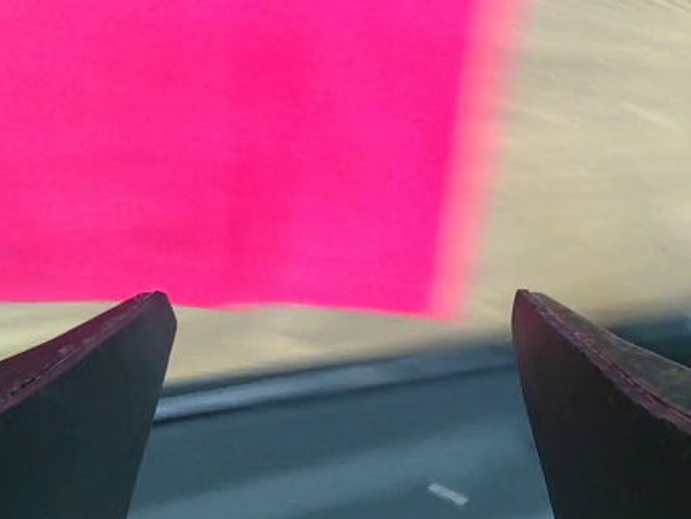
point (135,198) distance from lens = 9.1 in.
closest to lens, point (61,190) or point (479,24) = Point (61,190).
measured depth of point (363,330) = 11.6 in.
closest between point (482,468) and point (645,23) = Point (645,23).
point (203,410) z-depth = 10.9 in.
